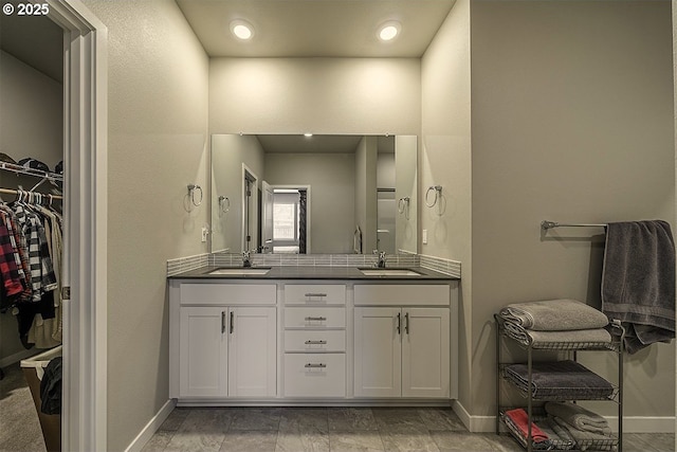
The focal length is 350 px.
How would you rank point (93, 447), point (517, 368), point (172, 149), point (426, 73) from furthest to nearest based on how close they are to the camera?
point (426, 73), point (172, 149), point (517, 368), point (93, 447)

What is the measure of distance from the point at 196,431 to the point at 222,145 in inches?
81.5

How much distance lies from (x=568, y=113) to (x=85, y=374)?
110 inches

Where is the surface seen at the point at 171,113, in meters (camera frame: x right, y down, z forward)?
(-1.06, -0.71, 2.21)

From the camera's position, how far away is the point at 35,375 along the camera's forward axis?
1640 mm

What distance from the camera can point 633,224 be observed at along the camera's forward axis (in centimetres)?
194

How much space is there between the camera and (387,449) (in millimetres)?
1873

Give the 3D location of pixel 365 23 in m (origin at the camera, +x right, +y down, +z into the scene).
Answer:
(0.19, -1.42, 2.45)

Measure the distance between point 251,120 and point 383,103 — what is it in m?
1.11

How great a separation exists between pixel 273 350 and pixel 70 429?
40.5 inches

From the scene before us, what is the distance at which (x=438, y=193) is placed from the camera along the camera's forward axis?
2.54 meters

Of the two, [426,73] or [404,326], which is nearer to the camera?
[404,326]

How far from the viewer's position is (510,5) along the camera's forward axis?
2031 millimetres

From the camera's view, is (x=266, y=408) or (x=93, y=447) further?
(x=266, y=408)

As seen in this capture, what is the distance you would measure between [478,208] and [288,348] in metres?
1.45

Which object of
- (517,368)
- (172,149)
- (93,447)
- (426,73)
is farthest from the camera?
(426,73)

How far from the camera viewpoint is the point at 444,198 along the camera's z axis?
95.7 inches

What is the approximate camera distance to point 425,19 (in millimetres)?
2400

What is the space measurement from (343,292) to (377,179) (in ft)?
3.71

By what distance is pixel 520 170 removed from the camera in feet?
6.70

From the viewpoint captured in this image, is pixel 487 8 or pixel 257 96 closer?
pixel 487 8

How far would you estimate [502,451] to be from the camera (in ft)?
6.05

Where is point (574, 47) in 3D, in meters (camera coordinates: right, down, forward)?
(1.39, -1.05, 2.05)
